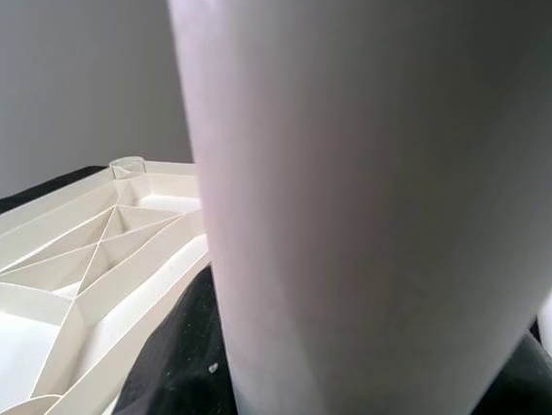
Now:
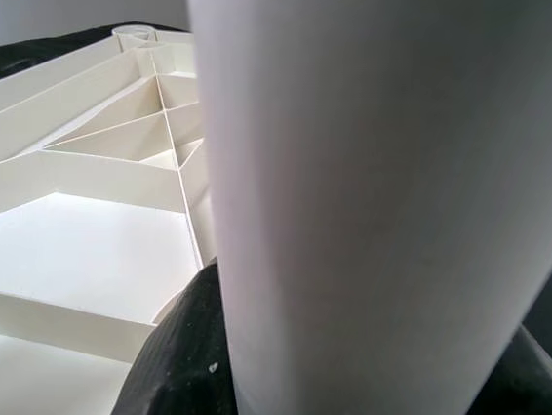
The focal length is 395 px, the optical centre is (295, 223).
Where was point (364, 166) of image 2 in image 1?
out of view
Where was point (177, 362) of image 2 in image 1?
on the gripper
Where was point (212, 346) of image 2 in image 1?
on the gripper
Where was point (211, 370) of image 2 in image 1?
on the gripper
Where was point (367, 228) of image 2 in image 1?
out of view
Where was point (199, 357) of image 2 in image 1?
on the gripper
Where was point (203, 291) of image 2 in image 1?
on the gripper
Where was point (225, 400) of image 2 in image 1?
on the gripper
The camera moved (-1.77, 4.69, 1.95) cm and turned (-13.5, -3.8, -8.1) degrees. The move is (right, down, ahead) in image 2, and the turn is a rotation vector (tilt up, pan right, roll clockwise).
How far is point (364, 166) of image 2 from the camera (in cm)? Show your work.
Match in image 1: out of view, so can't triangulate
Estimated depth ≈ 4.3 cm
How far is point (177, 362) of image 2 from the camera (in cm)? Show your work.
Match in image 1: it moves with the camera, so can't triangulate
Estimated depth ≈ 5.8 cm
